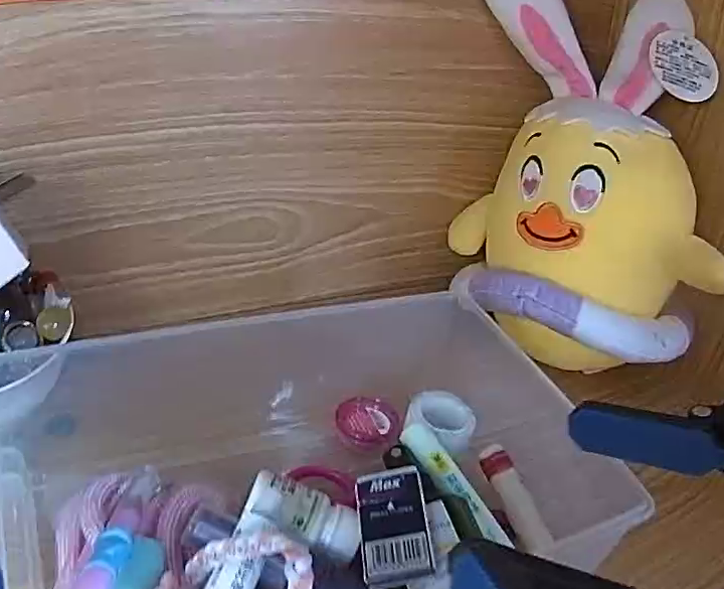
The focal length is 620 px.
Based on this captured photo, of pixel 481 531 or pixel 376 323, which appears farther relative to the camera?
pixel 376 323

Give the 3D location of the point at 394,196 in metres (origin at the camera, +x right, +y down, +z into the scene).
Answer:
(0.024, -0.069, 0.436)

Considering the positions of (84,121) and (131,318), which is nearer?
(84,121)

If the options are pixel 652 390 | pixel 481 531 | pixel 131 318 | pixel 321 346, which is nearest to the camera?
pixel 481 531

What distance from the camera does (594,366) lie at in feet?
1.269

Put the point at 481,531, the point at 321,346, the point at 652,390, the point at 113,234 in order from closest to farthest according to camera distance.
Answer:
1. the point at 481,531
2. the point at 321,346
3. the point at 113,234
4. the point at 652,390

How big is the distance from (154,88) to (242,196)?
9.1cm

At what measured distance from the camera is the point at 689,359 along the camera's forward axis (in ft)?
1.395

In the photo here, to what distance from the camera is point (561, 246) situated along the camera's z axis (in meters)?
0.366

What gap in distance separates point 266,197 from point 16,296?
0.168m

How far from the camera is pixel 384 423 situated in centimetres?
32.7

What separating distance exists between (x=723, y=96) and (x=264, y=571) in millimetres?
413

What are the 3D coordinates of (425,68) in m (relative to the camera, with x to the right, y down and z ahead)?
(0.048, -0.151, 0.396)

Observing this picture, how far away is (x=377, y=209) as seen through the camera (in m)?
0.435

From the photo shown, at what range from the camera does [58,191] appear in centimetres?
31.6

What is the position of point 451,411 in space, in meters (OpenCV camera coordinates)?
(0.050, 0.061, 0.328)

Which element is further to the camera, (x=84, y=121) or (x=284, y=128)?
(x=284, y=128)

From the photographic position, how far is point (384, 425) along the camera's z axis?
1.069 ft

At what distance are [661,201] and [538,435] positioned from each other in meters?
0.170

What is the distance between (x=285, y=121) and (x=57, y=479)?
9.60 inches

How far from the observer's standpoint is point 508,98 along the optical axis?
438mm

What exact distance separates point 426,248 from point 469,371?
159 mm

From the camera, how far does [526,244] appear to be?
1.259ft
